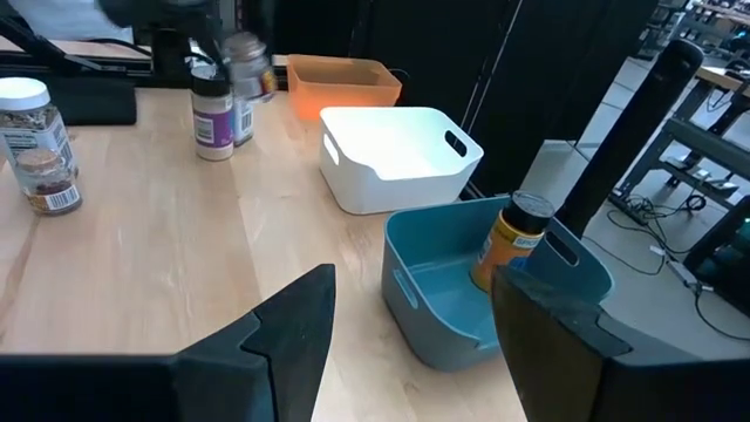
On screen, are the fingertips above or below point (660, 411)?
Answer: above
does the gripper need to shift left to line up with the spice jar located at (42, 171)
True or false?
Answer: true
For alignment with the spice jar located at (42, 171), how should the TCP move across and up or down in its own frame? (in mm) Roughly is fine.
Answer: 321 left, 31 down
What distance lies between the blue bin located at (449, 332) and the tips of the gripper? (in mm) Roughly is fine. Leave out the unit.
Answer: 194
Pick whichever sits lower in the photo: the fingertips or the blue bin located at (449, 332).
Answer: the blue bin located at (449, 332)
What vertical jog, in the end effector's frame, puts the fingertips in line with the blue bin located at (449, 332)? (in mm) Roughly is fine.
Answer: 128 down
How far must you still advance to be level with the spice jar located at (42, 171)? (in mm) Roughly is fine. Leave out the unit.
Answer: 242
